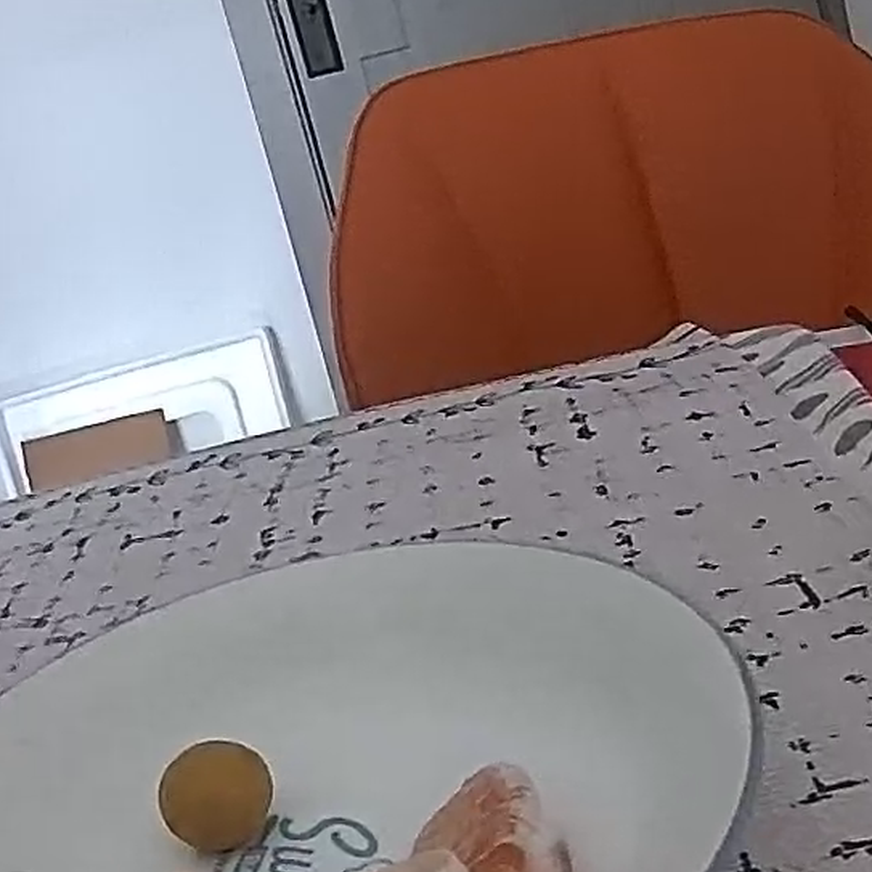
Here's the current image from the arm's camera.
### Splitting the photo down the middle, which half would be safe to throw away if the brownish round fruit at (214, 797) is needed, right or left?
Right.

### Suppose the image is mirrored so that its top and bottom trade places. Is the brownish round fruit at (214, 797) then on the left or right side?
Left.

